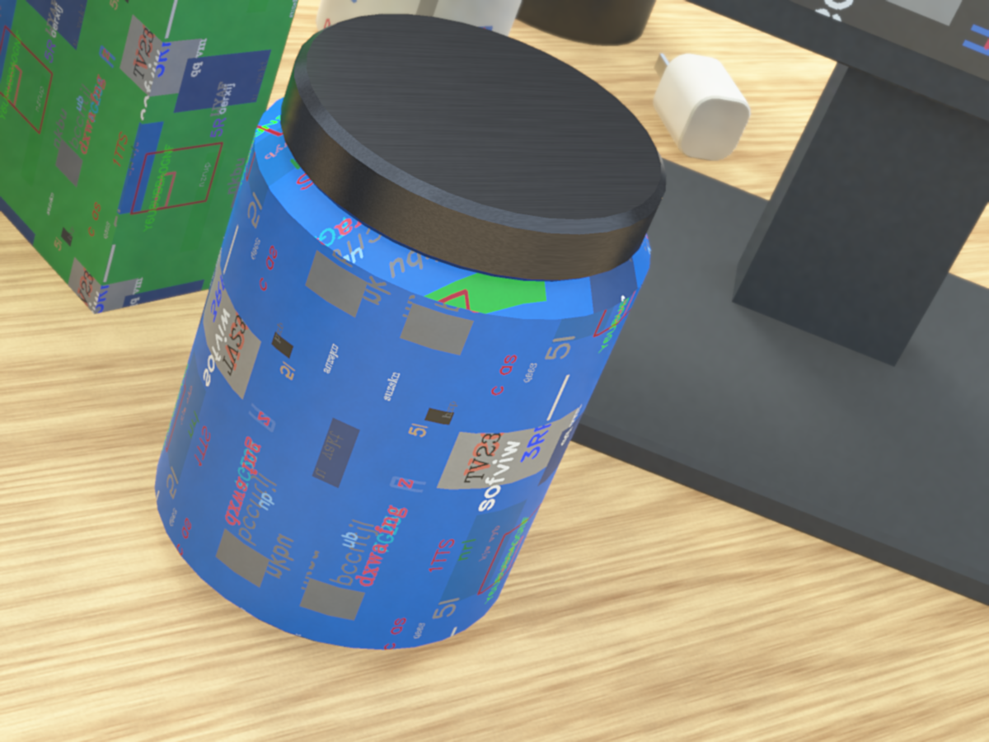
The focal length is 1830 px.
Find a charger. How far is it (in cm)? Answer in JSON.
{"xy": [700, 106], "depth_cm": 65.1}
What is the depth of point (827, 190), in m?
0.546
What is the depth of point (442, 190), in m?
0.343
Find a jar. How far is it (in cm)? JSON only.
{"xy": [403, 328], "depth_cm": 35.4}
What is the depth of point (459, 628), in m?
0.417
